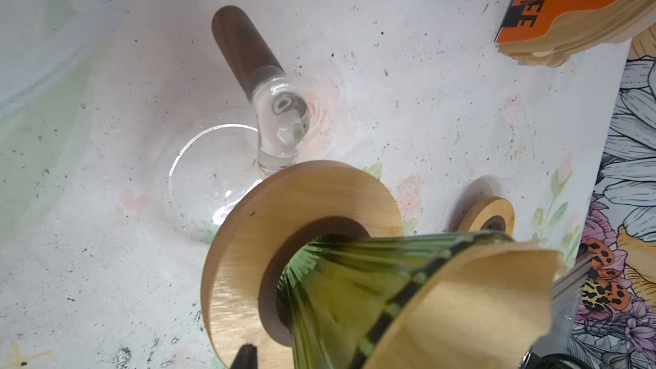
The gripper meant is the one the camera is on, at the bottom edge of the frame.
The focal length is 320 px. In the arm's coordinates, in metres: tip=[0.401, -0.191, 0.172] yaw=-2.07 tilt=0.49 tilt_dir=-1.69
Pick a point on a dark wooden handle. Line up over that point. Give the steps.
Dark wooden handle: pixel (240, 46)
Going straight down, the gripper lands at: (292, 366)
Gap right in the image ≈ 0.017 m (measured parallel to the ground, though from here the point appears left of the landing spot)
Gap up in the image ≈ 0.088 m
Image right, in the arm's axes = (cos(yaw), sin(yaw)) = (cos(-2.07), sin(-2.07)) = (-0.479, -0.878)
Image up, in the arm's axes = (-sin(yaw), cos(yaw)) = (0.878, -0.479)
Move = gap right × image right + gap up × image up = 0.017 × (-0.479, -0.878) + 0.088 × (0.878, -0.479) = (0.069, -0.057) m
Goal = tip + move = (0.401, -0.191) + (0.069, -0.057) = (0.470, -0.248) m
Distance to move = √(0.069² + (-0.057)²) = 0.089 m
Already lined up (within 0.02 m)? 0.089 ≥ 0.02, so no
